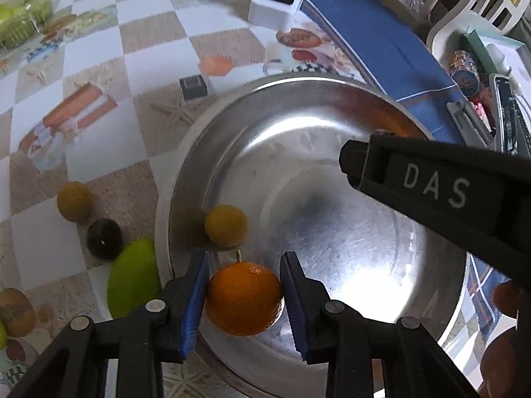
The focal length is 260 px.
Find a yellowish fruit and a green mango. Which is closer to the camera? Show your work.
Yellowish fruit: pixel (225, 225), depth ≈ 14.7 cm
Green mango: pixel (135, 283), depth ≈ 11.8 cm
Compare the depths: 11.8 < 14.7
Closer to the camera: green mango
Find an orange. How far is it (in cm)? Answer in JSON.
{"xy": [243, 298], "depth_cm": 9.8}
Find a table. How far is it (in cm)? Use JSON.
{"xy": [137, 34], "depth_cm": 21.8}
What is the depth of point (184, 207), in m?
0.14
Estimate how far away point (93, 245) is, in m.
0.13
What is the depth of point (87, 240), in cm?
13.6
